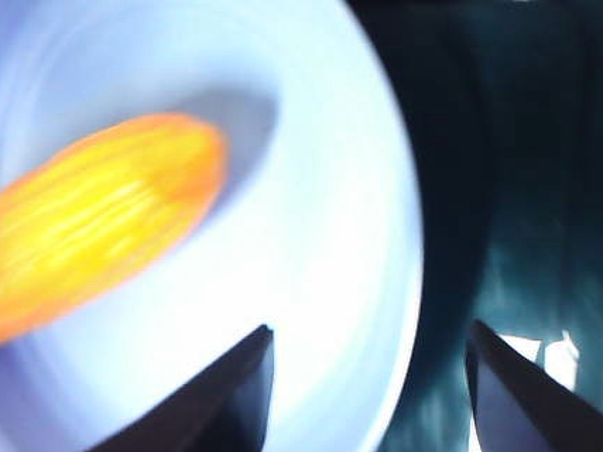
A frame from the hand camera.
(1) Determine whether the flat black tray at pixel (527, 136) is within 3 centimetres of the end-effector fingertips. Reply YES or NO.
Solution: NO
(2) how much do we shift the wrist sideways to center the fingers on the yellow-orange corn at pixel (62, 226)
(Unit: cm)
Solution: That's 8.6 centimetres to the left.
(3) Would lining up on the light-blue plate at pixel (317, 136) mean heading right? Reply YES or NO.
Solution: NO
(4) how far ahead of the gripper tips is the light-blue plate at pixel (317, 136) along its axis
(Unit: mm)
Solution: 73 millimetres forward.
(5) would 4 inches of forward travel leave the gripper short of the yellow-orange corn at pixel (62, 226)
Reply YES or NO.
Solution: NO
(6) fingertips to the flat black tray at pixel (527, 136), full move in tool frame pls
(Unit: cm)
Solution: You'd move 4.0 centimetres to the right, 2.6 centimetres up and 5.3 centimetres forward.
